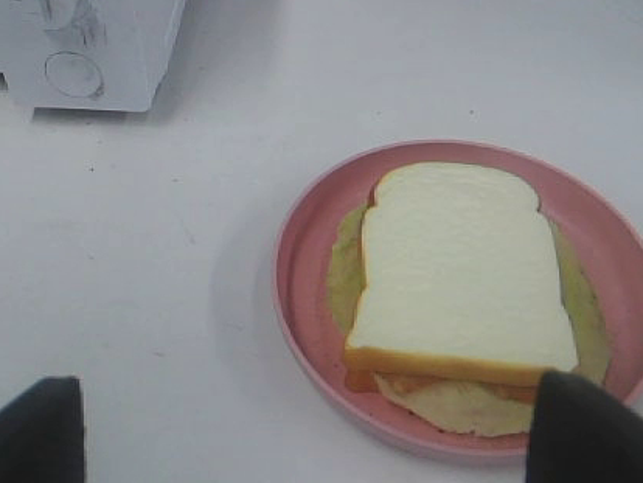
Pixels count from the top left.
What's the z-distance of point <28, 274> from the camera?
Estimated at 0.450m.
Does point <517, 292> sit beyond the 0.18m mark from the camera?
Yes
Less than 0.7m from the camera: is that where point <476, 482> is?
Yes
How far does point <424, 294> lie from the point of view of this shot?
Maybe 0.387m.
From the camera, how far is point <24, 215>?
That's 0.481m.
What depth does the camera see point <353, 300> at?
It's 0.398m away.
